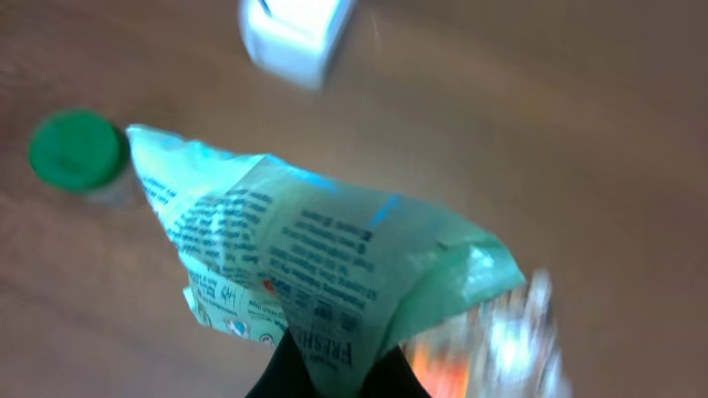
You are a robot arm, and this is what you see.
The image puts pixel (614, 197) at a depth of 399 millimeters.
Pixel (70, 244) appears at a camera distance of 347 millimeters.
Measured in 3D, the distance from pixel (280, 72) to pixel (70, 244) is 276 millimeters.
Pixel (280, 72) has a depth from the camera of 402 millimeters.
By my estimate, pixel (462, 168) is 393 millimeters from the camera.
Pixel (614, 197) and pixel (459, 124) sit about 192 millimeters from each other.
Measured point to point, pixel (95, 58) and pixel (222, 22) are 143 millimeters apart.
